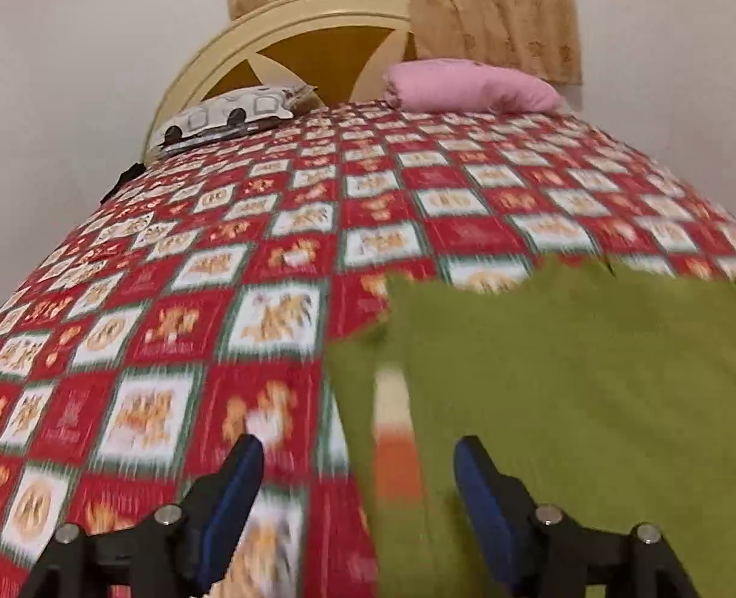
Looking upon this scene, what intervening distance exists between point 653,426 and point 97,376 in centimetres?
42.7

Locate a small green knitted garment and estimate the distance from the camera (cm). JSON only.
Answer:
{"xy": [595, 383], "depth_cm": 19.4}

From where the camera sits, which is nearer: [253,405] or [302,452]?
[302,452]

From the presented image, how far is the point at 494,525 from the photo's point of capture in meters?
0.072

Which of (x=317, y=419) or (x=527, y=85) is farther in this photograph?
(x=527, y=85)

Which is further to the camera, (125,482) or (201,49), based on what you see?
(201,49)

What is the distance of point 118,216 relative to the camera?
0.692 meters

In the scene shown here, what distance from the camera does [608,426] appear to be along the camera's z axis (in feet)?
0.552

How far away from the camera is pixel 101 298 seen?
0.373 metres

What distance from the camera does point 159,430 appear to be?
0.213 m

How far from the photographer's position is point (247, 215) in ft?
1.621

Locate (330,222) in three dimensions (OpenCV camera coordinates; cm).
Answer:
(-4.4, -9.1, 43.2)

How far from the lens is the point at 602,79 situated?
1307 mm

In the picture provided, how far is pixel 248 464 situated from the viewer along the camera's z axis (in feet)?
0.304

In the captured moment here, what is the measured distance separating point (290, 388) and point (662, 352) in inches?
10.73

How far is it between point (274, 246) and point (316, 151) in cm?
44.0

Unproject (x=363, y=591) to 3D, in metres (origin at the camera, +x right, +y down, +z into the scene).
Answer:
(-0.001, 0.130, 0.127)

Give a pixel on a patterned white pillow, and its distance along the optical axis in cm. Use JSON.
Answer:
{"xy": [228, 118], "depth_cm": 111.2}

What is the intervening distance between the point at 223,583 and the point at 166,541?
0.125m

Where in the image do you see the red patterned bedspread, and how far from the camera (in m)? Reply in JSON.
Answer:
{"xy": [156, 371], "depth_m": 0.257}

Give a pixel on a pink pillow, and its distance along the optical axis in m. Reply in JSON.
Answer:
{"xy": [472, 85], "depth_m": 0.950}

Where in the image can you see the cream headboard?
(306, 28)
